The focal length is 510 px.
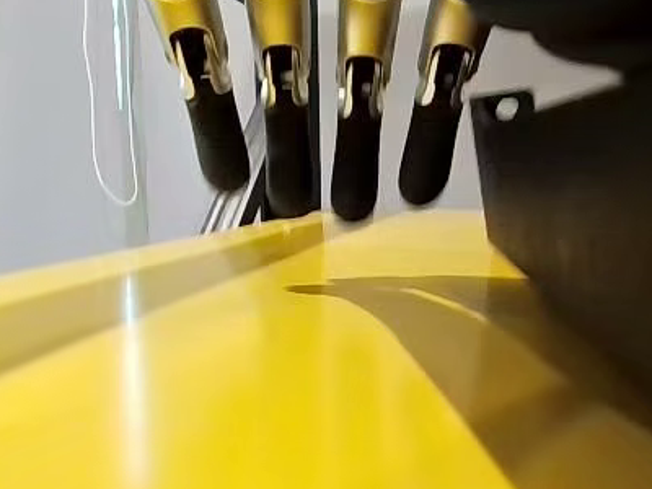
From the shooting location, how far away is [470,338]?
13.9cm

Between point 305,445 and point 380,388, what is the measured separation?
2.6 centimetres

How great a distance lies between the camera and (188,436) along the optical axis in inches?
4.41

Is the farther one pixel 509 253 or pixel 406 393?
pixel 509 253

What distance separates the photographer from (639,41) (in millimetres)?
82

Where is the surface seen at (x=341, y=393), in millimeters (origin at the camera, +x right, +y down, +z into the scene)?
(3, 33, 114)

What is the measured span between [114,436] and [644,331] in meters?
0.13

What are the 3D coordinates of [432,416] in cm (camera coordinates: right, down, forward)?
(2.1, 3.4, 10.3)

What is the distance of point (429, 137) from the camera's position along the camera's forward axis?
13.3cm

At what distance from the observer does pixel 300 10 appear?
0.12 metres

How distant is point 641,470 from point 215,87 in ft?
0.34

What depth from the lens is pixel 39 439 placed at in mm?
106

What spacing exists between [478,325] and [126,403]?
9.5 cm

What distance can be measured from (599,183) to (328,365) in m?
0.09

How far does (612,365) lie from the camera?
111 millimetres

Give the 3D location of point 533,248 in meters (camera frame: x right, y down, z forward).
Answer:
(0.063, 0.001, 0.158)

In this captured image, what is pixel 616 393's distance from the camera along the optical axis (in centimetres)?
10.3

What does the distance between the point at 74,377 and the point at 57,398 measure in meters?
0.01

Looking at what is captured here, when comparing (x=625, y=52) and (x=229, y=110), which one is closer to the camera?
(x=625, y=52)

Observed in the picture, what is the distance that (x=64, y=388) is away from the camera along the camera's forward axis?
0.13 metres

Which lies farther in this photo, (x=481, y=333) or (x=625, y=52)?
(x=481, y=333)
